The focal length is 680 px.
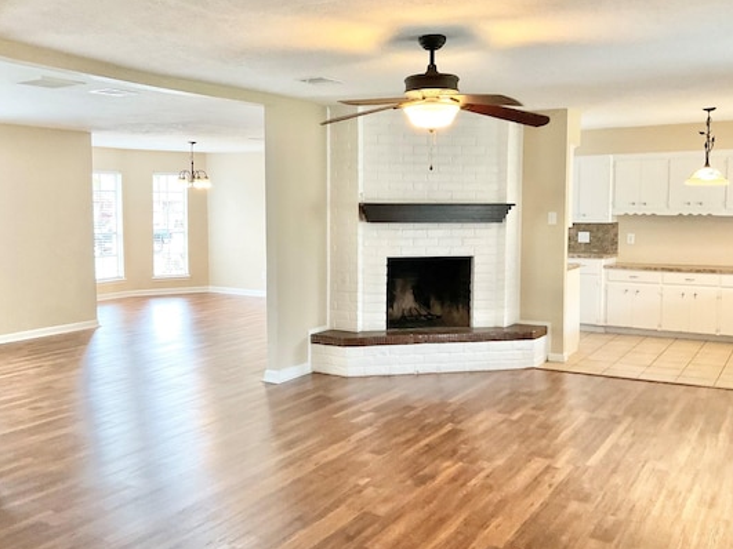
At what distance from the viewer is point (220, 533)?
3.21 m

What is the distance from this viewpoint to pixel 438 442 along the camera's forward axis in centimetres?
450

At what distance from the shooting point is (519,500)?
3609mm

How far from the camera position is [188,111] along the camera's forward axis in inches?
259

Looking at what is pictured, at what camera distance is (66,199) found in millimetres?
8407

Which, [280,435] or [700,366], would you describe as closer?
[280,435]

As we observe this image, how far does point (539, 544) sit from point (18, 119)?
6.90 m

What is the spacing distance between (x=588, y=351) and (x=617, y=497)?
3866 millimetres

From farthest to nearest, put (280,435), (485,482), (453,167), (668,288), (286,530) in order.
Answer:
(668,288) > (453,167) > (280,435) > (485,482) > (286,530)

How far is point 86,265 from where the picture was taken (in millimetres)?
8691

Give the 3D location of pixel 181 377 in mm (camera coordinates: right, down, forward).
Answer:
(-1716, 952, 6256)

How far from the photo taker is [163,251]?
478 inches

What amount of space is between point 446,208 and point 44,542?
14.6ft

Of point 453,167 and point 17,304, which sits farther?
point 17,304

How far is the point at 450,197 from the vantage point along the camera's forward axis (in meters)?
6.59

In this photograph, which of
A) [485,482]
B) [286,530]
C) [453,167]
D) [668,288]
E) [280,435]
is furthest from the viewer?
[668,288]

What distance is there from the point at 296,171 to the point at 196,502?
133 inches

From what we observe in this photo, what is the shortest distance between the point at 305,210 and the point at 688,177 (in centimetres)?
468

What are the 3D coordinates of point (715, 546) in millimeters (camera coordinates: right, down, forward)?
(1568, 1223, 3119)

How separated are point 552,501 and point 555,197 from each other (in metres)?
3.78

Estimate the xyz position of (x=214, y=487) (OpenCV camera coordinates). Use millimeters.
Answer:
(-838, 1174, 3739)

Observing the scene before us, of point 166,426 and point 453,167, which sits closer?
point 166,426

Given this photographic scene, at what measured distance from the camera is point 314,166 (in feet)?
20.8
